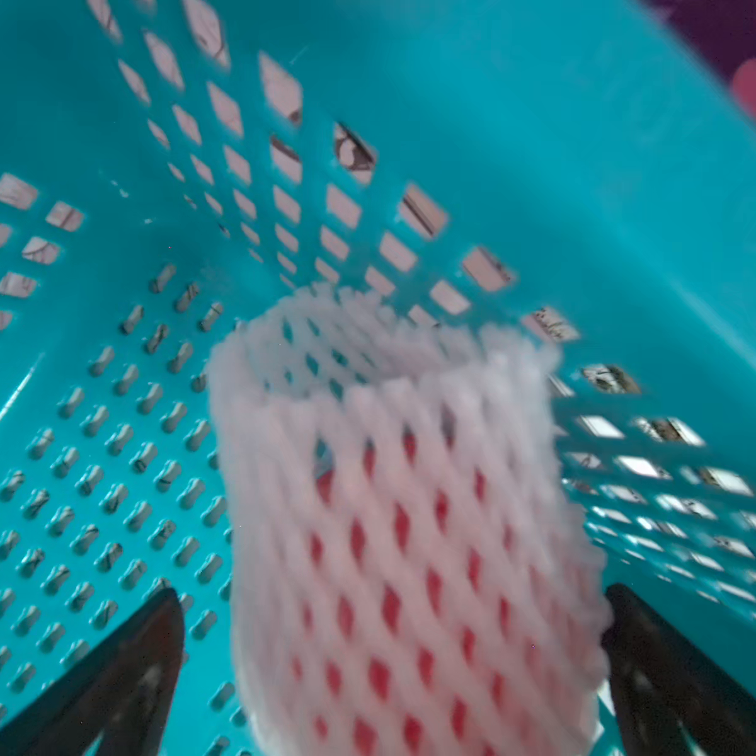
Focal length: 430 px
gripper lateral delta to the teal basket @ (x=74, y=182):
left 7.8 cm
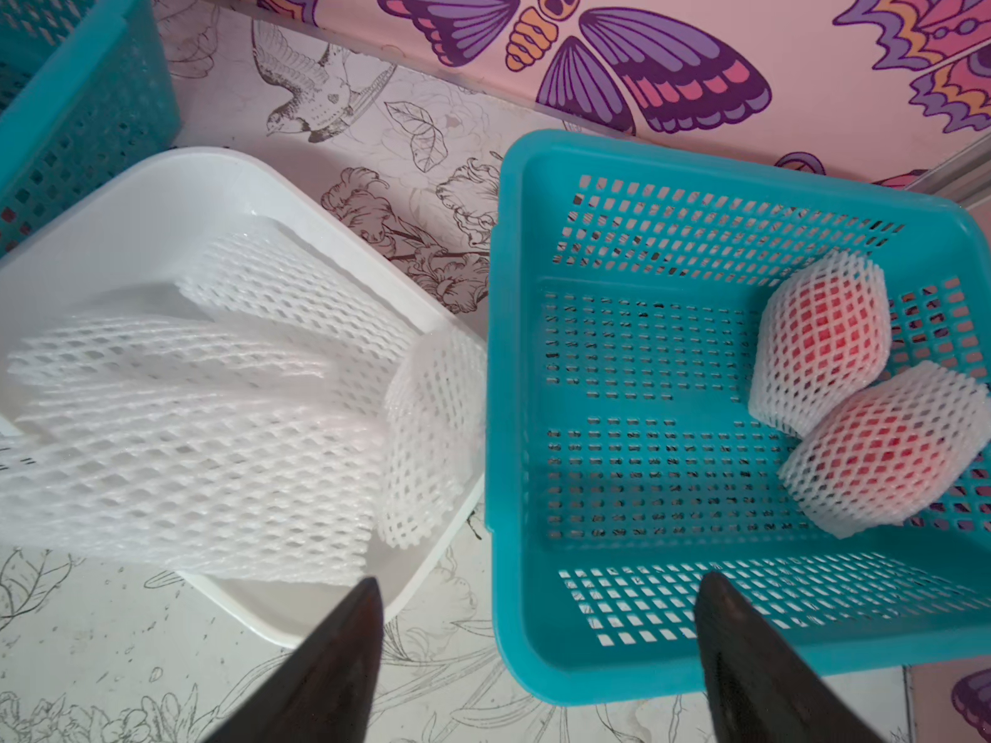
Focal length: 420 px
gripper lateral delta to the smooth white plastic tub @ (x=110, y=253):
left 23.5 cm
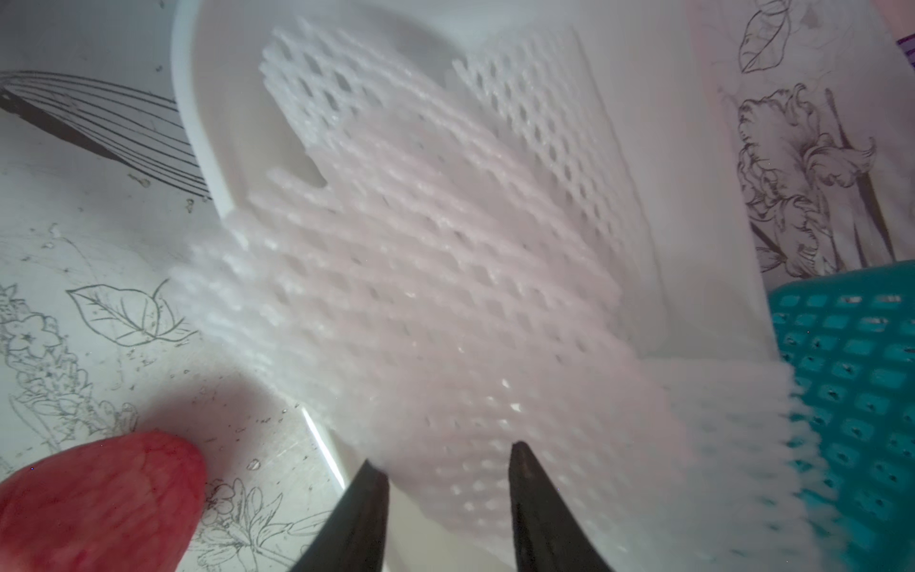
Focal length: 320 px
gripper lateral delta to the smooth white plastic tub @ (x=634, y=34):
right 6.9 cm
